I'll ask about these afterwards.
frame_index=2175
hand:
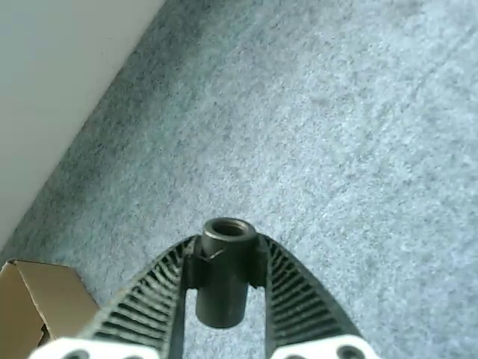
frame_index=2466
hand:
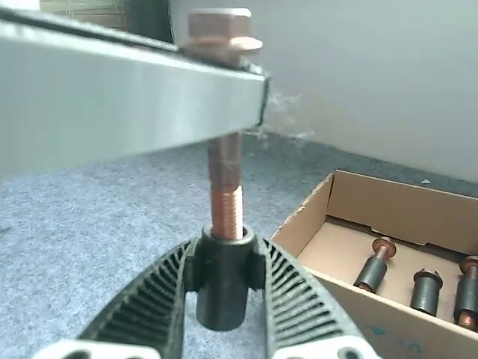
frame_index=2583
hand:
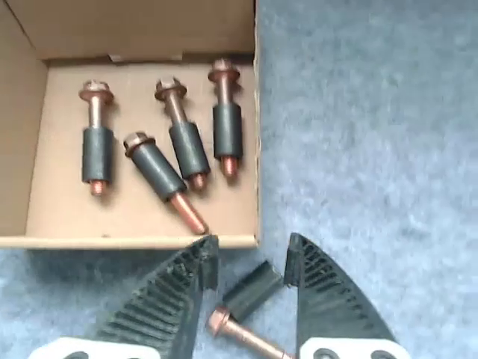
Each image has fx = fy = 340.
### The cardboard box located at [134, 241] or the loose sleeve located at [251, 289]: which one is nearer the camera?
the cardboard box

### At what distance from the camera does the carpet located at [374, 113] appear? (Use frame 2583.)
roughly 21.6 cm

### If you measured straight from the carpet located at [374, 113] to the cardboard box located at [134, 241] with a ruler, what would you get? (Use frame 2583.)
roughly 16.2 cm

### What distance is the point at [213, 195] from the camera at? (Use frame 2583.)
roughly 21.1 cm

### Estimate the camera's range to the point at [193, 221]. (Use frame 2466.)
roughly 39.1 cm

